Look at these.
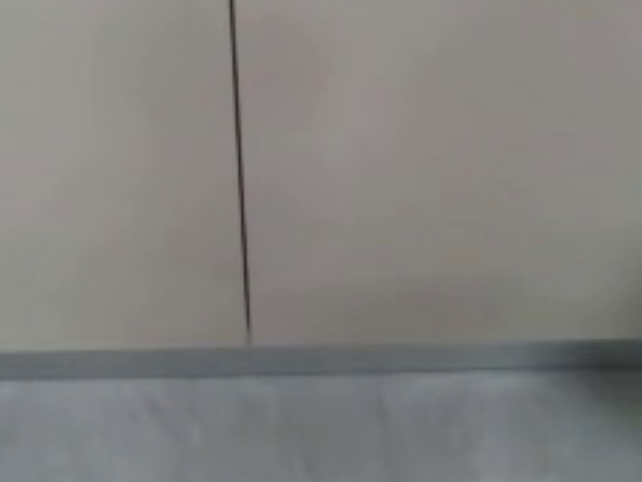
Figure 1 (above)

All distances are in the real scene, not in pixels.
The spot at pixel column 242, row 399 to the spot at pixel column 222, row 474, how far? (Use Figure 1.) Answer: 7.5 cm.
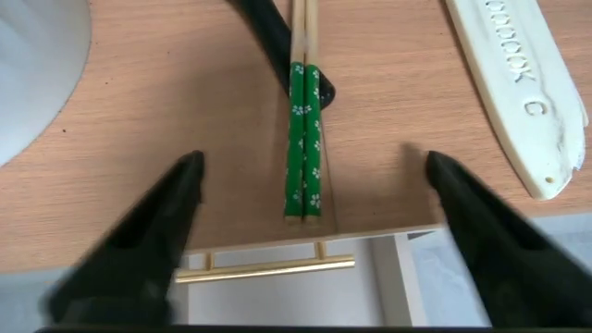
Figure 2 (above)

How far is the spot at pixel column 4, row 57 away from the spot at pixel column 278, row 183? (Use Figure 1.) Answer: 21.3 cm.
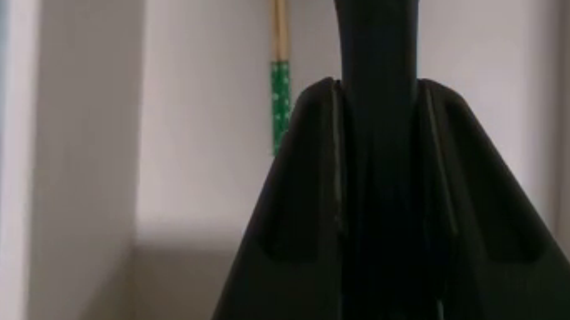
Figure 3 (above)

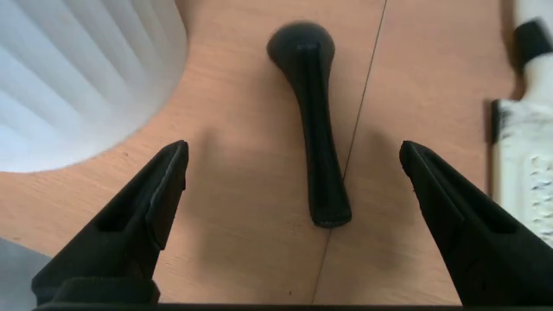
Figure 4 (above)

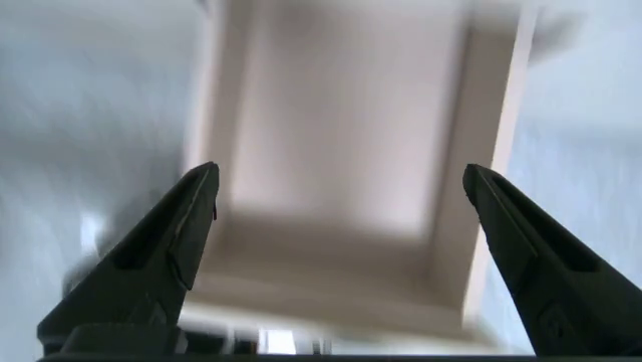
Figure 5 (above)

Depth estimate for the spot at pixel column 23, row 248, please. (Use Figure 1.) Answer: 72.4 cm.
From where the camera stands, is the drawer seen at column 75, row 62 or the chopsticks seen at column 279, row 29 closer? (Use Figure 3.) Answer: The drawer.
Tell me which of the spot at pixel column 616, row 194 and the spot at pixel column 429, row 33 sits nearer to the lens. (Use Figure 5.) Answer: The spot at pixel column 429, row 33.
